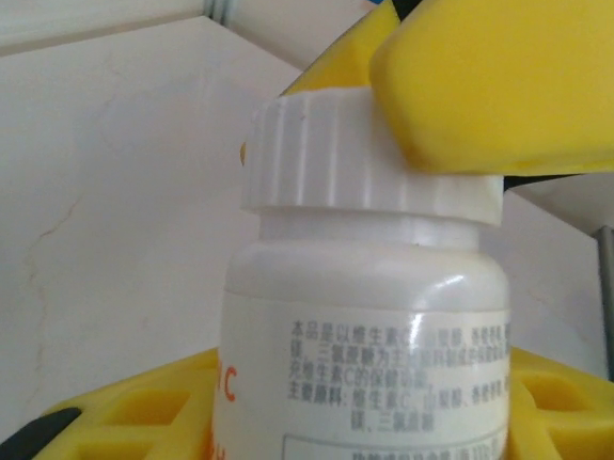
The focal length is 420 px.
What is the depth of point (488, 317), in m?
0.055
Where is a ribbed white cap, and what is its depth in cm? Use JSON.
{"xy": [324, 151], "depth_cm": 5.3}
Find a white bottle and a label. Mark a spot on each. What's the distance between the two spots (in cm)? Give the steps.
White bottle: at (366, 332), depth ≈ 4.9 cm
Label: at (318, 382), depth ≈ 4.9 cm
Offset in the image plane ≈ 0.8 cm
Depth offset = 4.9 − 4.9 = 0.0 cm
Total distance = √(offset in the image plane² + depth offset²) = √(0.8² + 0.0²) = 0.8 cm
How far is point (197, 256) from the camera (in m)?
0.348
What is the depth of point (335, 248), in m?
0.053
